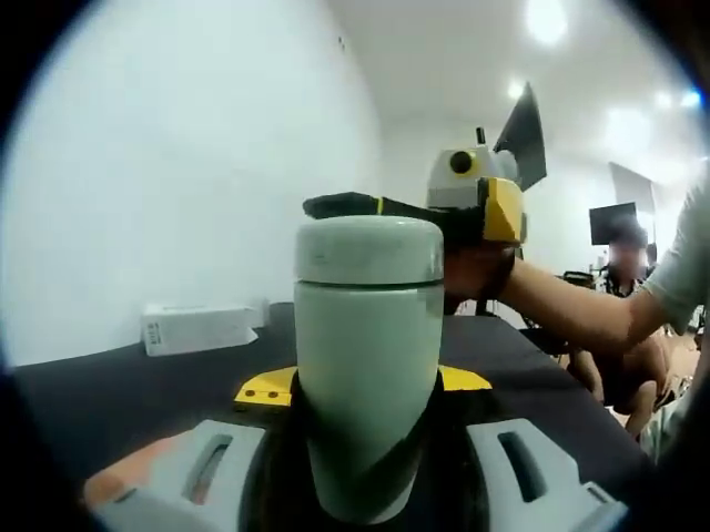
Q: Which side should I shove the small white box near (171, 329) from, right or left, so it slides out of the frame across the closer side edge? Format: JSON
A: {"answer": "right"}
Q: If the robot grabbed at the view's centre and missed the small white box near (171, 329), on which side of the small white box near (171, 329) did that attempt land, left or right? Format: JSON
A: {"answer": "right"}
